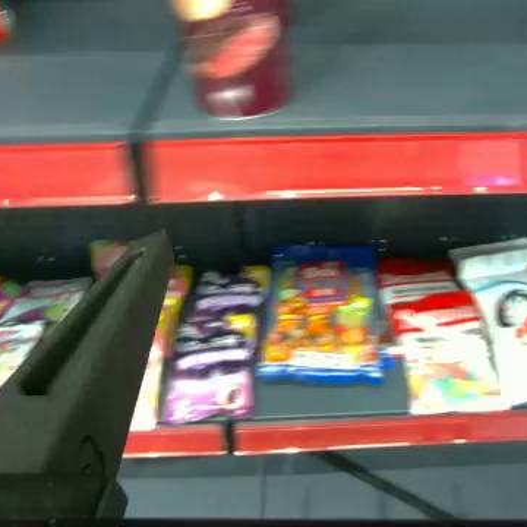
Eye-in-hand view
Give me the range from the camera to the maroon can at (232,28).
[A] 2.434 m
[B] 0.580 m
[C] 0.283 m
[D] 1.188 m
[C]
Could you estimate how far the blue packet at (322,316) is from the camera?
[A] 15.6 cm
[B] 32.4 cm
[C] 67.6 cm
[C]
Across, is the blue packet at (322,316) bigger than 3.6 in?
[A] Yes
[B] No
[A]
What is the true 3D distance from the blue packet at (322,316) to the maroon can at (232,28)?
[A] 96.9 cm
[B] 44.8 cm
[B]
